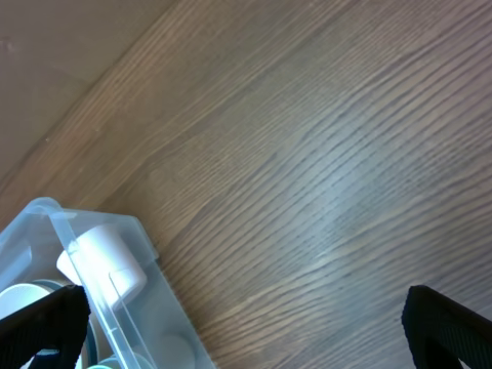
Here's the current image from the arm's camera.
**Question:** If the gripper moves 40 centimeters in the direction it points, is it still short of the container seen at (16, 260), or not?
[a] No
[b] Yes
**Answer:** [a]

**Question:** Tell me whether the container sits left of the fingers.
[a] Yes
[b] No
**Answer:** [a]

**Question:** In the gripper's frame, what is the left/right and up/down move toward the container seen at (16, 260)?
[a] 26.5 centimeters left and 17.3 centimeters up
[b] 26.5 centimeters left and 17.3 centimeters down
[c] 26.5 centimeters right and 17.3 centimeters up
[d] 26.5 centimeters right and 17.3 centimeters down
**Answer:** [b]

